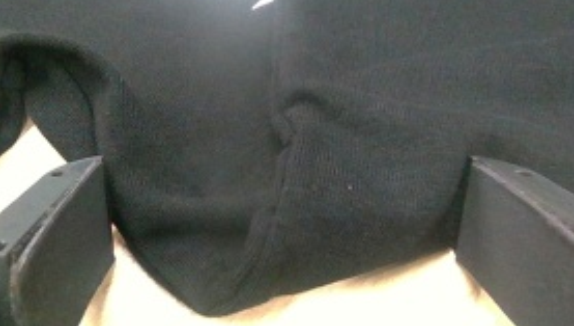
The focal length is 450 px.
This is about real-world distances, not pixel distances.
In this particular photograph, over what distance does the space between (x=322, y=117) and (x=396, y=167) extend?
0.019 metres

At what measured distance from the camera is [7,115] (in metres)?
0.111

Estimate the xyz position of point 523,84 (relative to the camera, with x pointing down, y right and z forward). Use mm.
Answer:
(-20, 59, 118)

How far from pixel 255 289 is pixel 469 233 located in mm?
42

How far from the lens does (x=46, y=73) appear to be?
10.7cm

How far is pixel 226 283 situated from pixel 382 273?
3.0cm

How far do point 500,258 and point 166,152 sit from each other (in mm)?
70

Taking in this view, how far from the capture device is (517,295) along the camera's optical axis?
80 mm

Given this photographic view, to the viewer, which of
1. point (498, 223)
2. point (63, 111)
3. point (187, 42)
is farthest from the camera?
point (187, 42)

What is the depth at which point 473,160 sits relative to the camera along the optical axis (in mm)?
91

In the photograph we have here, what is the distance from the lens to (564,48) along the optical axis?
0.431 ft

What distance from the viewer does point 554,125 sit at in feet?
0.359

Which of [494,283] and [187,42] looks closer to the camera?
[494,283]

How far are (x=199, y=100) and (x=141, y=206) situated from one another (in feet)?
0.153

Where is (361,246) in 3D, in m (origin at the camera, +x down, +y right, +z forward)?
(0.015, 0.014, 0.086)

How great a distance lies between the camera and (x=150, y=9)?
0.145 metres

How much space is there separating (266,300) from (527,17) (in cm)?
12.0

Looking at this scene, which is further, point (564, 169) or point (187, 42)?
point (187, 42)

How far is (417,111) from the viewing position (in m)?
0.106

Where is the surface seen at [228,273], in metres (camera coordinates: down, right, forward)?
(0.020, -0.011, 0.083)

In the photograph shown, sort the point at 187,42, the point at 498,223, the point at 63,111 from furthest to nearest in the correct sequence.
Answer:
the point at 187,42, the point at 63,111, the point at 498,223

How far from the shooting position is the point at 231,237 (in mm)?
85
